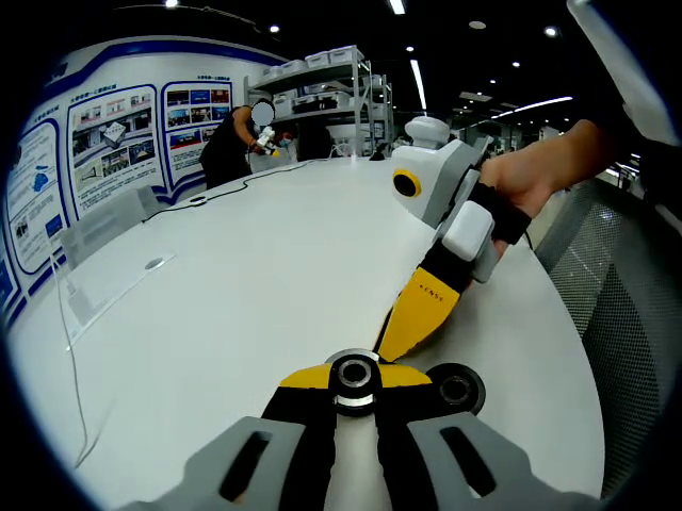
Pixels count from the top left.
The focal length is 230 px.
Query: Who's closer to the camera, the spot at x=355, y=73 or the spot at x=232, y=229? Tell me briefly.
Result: The spot at x=232, y=229, it seems.
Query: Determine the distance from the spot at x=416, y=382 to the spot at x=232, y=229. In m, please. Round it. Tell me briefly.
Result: Close to 0.41 m.
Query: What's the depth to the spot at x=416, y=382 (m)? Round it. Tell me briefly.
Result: About 0.08 m from the camera.
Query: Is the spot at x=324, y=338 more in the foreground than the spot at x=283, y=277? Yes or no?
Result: Yes.
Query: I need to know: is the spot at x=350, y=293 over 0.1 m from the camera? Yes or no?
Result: Yes.
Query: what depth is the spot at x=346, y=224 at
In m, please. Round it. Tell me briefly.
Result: It's 0.36 m away.
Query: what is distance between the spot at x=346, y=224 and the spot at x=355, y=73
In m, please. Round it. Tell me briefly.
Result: About 2.15 m, straight-line.
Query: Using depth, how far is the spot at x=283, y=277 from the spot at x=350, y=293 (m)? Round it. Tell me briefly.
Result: Looks like 0.08 m.
